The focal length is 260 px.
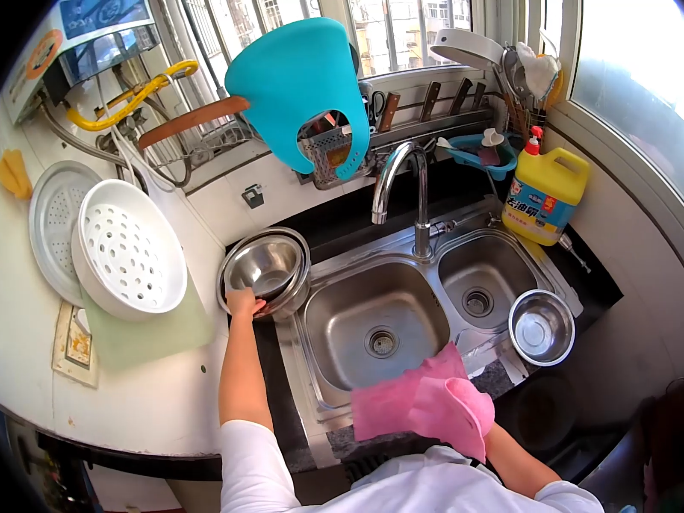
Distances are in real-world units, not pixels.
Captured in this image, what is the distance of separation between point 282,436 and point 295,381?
145 mm

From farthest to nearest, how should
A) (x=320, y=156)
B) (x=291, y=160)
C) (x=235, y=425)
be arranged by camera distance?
1. (x=320, y=156)
2. (x=291, y=160)
3. (x=235, y=425)

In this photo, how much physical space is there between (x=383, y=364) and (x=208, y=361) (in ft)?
1.66

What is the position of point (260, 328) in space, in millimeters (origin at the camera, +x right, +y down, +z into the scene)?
(-251, 219, 760)

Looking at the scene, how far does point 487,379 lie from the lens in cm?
48.1

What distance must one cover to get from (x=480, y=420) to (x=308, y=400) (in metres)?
0.38

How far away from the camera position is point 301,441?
48.7 cm

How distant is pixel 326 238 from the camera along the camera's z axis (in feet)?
2.64

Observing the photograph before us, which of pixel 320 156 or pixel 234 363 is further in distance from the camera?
pixel 320 156

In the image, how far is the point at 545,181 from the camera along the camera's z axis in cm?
49.1

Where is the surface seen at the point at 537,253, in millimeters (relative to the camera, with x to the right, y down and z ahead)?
(565, -10, 610)

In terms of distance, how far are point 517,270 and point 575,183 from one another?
1.059ft

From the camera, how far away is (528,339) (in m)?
0.50

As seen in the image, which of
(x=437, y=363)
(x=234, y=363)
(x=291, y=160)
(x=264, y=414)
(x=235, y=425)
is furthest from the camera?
(x=437, y=363)

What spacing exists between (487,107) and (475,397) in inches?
32.83

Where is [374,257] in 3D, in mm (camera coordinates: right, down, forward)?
(94, 4, 749)

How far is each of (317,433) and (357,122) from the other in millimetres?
657

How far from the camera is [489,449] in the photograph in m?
0.29

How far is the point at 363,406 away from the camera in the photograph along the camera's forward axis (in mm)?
497

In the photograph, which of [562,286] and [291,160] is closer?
[291,160]

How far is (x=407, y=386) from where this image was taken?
20.01 inches

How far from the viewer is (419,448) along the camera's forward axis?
1.463 feet
